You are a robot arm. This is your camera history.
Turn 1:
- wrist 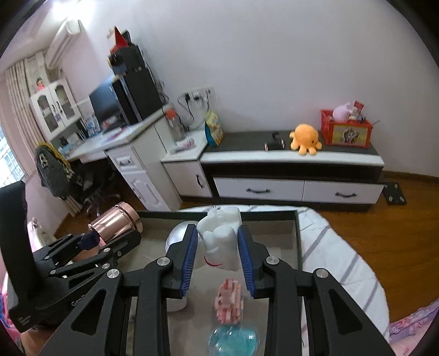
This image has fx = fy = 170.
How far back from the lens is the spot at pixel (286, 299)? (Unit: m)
0.050 m.
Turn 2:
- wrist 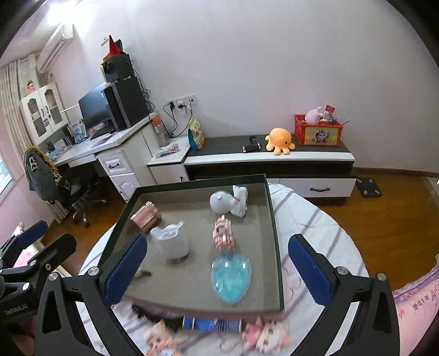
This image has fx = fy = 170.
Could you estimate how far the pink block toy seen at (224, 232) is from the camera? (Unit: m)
0.222 m.
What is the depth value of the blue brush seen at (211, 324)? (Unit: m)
0.165 m.
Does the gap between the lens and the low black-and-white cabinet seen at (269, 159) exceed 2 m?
Nope.
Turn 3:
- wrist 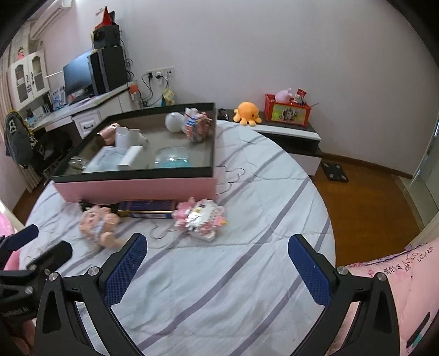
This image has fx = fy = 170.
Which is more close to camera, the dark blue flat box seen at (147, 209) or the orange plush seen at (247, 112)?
The dark blue flat box.
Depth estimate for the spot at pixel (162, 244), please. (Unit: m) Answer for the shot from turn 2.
0.240 m.
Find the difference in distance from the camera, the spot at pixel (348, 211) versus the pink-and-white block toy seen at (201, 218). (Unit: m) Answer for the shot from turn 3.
0.842 m.
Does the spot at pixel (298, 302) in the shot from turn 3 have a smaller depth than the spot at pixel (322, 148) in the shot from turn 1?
Yep.
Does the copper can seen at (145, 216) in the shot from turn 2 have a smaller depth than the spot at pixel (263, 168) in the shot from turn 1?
Yep.
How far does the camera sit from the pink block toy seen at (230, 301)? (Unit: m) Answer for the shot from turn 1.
0.131 m.
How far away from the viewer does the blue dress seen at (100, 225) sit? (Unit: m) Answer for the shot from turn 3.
0.150 m.
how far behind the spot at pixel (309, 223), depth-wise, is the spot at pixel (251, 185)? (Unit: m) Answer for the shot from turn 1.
0.836 m.
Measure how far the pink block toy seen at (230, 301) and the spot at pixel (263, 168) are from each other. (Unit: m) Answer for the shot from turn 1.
0.891 m.
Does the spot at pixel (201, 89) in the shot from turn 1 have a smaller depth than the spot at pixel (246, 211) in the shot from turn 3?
Nope.
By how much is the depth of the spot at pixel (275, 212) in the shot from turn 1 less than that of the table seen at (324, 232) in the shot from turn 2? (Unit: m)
0.032 m.
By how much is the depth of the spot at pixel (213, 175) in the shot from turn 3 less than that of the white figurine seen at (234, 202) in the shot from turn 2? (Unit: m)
0.104 m.
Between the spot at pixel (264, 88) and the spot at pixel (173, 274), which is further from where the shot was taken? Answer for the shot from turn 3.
The spot at pixel (264, 88).
